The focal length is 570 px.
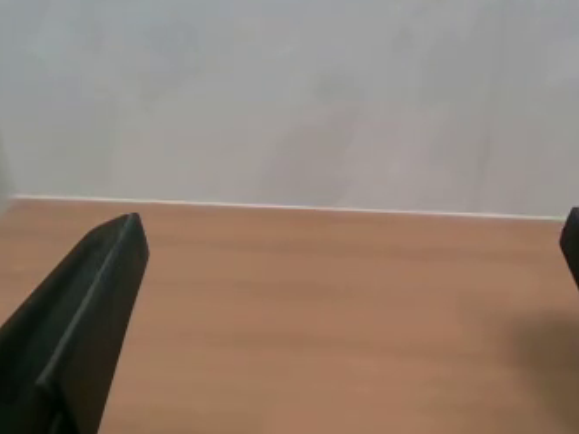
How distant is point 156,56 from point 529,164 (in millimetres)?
602

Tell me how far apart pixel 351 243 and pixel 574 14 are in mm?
446

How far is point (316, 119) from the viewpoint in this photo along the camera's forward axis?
891 mm

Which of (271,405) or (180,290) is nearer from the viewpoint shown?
(271,405)

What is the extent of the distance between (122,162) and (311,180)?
12.45 inches

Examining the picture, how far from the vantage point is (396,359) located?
0.631 metres

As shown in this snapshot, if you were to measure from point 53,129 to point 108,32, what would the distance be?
0.199m

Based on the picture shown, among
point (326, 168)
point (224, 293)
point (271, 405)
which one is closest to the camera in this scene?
point (271, 405)

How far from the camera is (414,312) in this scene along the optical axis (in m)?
0.706

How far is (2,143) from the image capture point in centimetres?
97.5

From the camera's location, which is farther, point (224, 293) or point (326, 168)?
point (326, 168)

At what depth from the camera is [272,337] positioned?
2.192 feet

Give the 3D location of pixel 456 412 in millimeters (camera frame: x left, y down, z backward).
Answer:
(-172, 201, -562)

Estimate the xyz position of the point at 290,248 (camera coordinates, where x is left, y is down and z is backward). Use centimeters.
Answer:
(-0.4, 4.7, -84.9)

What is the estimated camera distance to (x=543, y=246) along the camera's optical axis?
847mm

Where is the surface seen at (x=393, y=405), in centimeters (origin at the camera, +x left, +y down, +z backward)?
(-10.8, 19.5, -57.1)

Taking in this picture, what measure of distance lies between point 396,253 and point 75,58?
0.566 m

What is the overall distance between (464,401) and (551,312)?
21.3 centimetres

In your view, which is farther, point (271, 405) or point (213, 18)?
point (213, 18)

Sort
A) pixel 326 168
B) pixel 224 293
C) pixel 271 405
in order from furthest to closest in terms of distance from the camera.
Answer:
pixel 326 168 → pixel 224 293 → pixel 271 405

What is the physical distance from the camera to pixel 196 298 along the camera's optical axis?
0.737 metres

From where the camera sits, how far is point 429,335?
668mm

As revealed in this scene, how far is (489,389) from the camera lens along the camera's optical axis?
1.931ft
